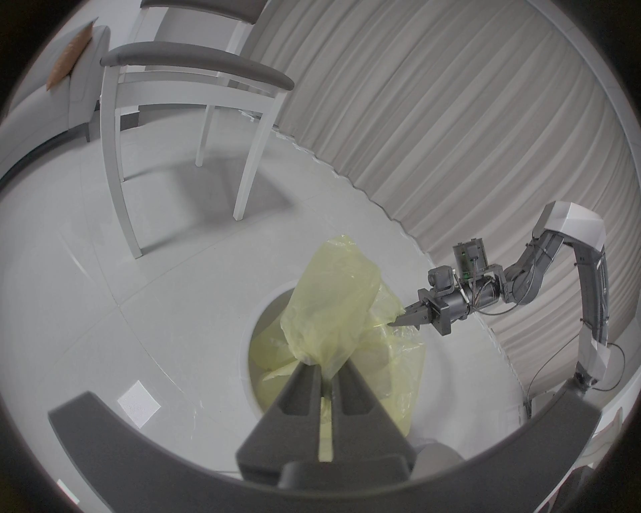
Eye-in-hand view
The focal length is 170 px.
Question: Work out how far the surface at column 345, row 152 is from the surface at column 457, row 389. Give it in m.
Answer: The distance is about 1.691 m.

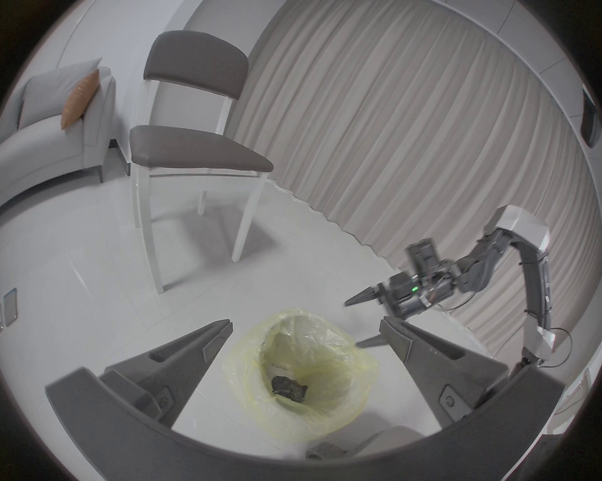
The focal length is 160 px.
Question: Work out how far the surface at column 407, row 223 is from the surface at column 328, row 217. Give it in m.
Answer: The distance is about 0.709 m.

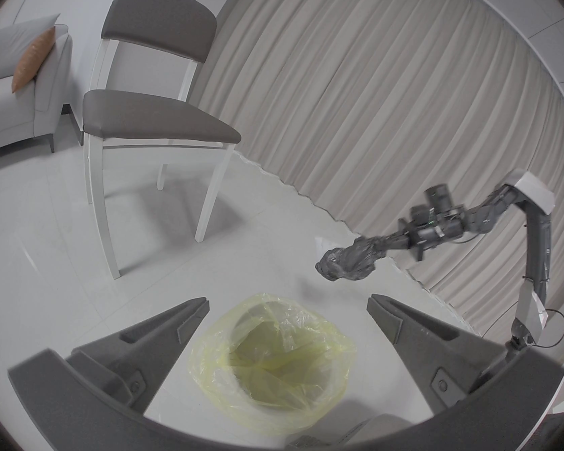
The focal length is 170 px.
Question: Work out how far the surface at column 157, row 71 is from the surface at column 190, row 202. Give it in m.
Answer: The distance is about 1.671 m.

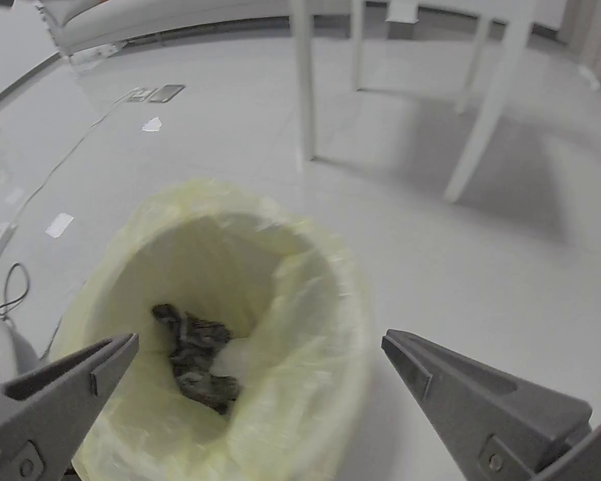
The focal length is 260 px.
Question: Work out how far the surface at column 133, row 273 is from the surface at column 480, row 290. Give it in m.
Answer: The distance is about 0.505 m.

